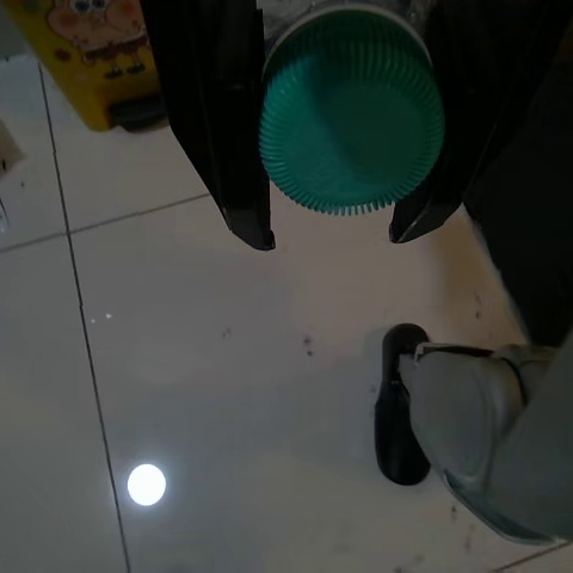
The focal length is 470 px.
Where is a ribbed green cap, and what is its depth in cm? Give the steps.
Pixel: (351, 114)
Edges: (262, 108), (443, 108)
Apparent size = 443 − 262 = 181 px
Physical size ≈ 2.6 cm
Depth = focal length × physical size ÷ apparent size = 470 × 2.6 ÷ 181 = 6.8 cm
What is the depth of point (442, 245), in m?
0.662
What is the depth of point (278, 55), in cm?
6.9
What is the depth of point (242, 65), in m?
0.068
